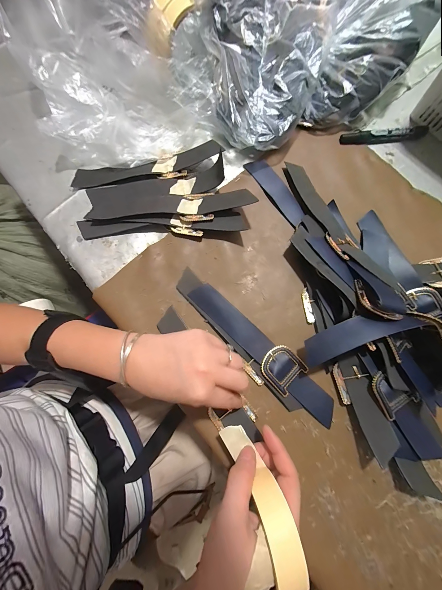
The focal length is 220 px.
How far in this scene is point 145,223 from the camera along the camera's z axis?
311 millimetres

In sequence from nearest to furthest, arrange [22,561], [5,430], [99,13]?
[22,561]
[5,430]
[99,13]

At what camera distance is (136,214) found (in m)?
0.305

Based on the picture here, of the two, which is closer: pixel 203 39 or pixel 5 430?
pixel 5 430

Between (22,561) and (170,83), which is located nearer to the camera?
(22,561)

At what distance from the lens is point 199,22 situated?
0.286m

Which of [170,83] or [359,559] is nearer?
[359,559]

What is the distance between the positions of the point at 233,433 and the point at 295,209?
11.83 inches

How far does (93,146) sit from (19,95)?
0.200 m

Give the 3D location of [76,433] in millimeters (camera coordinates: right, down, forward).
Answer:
(-192, 183, 286)

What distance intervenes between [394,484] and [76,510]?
361 mm

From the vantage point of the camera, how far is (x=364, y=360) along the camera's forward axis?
10.06 inches

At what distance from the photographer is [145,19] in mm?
292

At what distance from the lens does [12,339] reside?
0.241 m

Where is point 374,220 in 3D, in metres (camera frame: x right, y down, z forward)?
(0.217, -0.104, 0.318)

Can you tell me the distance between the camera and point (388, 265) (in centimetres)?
30.1

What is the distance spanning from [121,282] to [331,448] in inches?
13.20

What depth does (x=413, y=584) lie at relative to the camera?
0.747 ft

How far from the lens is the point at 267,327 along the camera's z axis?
29.1 cm

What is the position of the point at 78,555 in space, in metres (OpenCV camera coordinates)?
(-0.150, 0.272, 0.223)

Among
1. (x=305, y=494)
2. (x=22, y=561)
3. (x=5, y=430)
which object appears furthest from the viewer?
(x=305, y=494)

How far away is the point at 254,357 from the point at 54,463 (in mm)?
253

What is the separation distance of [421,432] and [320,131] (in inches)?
16.92
